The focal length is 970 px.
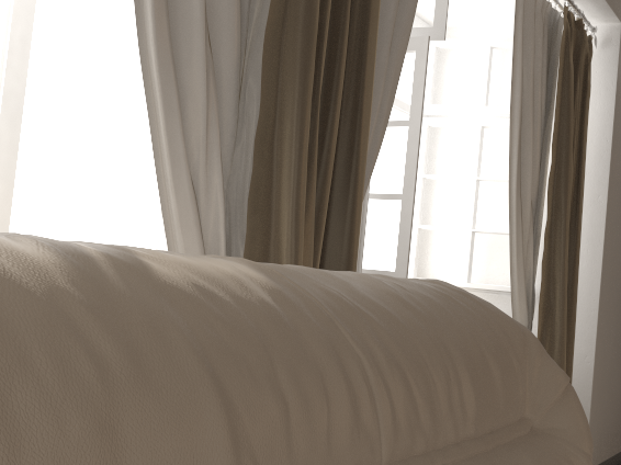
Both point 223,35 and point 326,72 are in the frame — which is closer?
point 223,35

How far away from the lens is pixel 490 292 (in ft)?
16.2

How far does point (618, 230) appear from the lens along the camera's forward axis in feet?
16.5

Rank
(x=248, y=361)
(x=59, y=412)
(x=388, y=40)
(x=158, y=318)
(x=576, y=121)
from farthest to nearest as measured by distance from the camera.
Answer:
(x=576, y=121) → (x=388, y=40) → (x=248, y=361) → (x=158, y=318) → (x=59, y=412)

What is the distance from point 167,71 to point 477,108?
3.31m

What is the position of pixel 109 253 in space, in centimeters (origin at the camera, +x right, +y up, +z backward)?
(-20, -2, -96)

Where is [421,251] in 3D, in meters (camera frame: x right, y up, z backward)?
(0.60, -0.10, -5.22)

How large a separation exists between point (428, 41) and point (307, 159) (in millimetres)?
1400

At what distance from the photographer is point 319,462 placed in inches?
39.1

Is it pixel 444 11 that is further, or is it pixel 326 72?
pixel 444 11

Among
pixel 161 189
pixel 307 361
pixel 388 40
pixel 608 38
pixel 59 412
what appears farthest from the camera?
pixel 608 38

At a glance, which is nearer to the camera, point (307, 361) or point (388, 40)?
point (307, 361)

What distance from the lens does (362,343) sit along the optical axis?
1.19 meters

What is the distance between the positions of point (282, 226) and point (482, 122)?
3.02 m

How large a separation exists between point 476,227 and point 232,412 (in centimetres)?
432

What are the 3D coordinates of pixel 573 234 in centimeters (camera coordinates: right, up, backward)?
(125, -1, -456)

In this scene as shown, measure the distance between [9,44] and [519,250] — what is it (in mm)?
2312

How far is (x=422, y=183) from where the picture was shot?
5.16 metres

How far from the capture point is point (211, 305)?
0.98 m

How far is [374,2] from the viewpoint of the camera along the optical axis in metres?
2.54

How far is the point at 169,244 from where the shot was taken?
6.83ft

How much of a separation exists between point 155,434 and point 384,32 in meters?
2.17

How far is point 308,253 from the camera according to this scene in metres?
2.27
